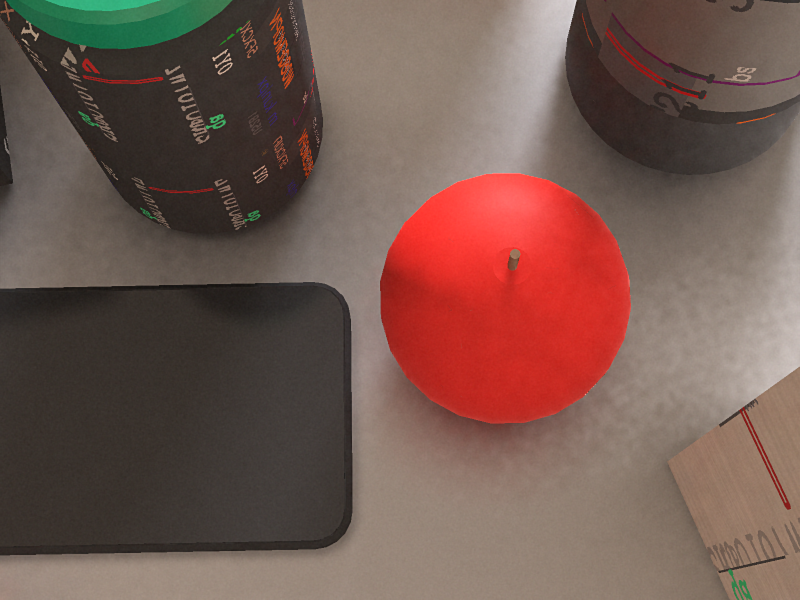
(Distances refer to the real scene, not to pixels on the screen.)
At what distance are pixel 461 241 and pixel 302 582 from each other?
0.365 ft

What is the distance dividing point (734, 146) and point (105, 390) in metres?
0.20

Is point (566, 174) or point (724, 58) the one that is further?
point (566, 174)

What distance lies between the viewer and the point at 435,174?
39.3 cm

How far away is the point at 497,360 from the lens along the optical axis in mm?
321

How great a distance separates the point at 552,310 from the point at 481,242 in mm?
25

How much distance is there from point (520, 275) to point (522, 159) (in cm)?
8.4

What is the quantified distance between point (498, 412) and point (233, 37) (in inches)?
4.74

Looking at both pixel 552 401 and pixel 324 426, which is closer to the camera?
pixel 552 401

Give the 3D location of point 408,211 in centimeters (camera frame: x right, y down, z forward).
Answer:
(0.3, -2.7, 39.0)

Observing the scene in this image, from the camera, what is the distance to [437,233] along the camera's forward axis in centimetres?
32.8

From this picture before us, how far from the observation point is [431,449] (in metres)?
0.37

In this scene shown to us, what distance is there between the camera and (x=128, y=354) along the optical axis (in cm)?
37.1

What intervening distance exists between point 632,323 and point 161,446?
0.468 feet

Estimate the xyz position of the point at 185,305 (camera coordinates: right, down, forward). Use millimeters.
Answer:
(-63, 2, 375)

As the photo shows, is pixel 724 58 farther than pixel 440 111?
No

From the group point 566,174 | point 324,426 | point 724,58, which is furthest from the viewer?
point 566,174

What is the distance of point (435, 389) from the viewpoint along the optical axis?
335 millimetres

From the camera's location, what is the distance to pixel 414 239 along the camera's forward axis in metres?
0.33

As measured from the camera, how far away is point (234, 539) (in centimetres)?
35.7

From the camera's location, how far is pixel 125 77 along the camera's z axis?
0.28 metres

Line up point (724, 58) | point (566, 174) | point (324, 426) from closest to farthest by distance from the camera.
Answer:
point (724, 58) < point (324, 426) < point (566, 174)

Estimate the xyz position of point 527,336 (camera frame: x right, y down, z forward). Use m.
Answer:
(0.032, 0.009, 0.319)
